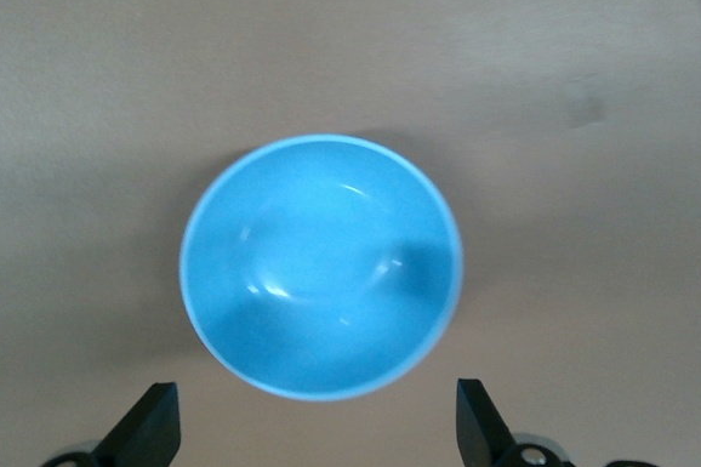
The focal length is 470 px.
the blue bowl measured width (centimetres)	13.2
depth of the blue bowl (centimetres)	27.0
